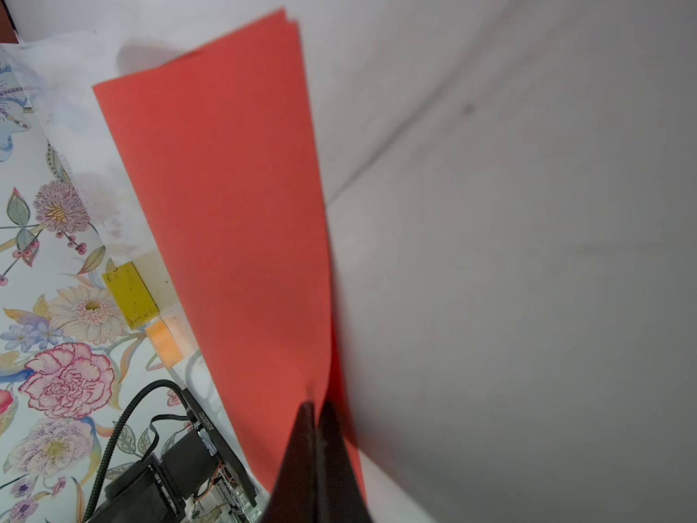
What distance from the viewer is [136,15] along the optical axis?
7.0cm

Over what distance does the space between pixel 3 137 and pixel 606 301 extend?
0.721 meters

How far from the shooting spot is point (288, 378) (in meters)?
0.097

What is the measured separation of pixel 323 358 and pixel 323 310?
0.015 metres

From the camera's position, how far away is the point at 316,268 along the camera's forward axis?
0.212 feet

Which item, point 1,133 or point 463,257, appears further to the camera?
point 1,133

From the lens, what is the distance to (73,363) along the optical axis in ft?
1.776

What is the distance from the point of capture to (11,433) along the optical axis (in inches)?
19.39

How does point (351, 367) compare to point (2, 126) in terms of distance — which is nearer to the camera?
point (351, 367)

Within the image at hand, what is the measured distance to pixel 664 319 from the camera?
0.032m

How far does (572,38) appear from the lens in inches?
1.04

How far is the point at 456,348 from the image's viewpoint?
5.1cm

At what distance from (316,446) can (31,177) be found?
67.2cm

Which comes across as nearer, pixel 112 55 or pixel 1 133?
pixel 112 55

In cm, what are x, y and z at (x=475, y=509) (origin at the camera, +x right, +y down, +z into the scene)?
(2.5, 4.6, 6.8)

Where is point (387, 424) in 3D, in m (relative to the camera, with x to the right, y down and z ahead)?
(0.009, 0.036, 0.077)

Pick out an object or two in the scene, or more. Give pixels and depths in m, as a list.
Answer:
- small yellow block [130,294]: 0.296 m

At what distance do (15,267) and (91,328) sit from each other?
0.519 ft
